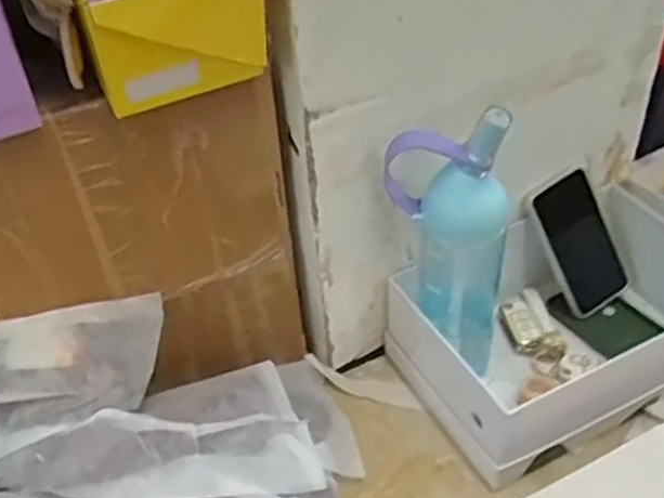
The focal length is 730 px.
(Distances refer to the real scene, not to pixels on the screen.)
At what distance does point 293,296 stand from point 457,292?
0.17 m

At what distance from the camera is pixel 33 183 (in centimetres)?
54.0

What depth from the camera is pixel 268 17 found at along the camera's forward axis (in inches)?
20.92

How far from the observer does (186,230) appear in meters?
0.63

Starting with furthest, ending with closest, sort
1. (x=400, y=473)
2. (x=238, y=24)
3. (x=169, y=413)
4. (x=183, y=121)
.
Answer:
(x=400, y=473), (x=169, y=413), (x=183, y=121), (x=238, y=24)

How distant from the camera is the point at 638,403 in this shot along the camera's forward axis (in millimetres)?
745

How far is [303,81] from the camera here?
57.1 centimetres

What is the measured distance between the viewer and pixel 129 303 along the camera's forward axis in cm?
63.4

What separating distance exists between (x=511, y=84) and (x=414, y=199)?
16.0cm

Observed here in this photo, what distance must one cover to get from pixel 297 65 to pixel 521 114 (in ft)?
0.95

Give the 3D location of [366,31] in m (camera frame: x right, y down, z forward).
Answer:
(0.026, -0.166, 0.568)

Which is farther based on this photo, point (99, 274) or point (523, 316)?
point (523, 316)

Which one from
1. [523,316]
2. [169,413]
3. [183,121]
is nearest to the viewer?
[183,121]

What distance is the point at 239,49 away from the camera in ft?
1.72

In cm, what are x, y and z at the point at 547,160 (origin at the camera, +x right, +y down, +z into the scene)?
(22.8, -9.3, 78.9)

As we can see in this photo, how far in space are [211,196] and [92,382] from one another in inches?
7.18

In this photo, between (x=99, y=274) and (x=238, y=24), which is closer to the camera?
(x=238, y=24)

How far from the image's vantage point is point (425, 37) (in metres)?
0.60

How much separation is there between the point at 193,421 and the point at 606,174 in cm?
52.4

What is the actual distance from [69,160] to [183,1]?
0.15m

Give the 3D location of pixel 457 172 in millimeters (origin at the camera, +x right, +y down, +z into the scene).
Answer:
(104, -63, 618)

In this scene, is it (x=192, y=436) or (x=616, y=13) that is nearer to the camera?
(x=192, y=436)

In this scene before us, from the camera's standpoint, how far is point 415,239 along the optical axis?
0.71 m
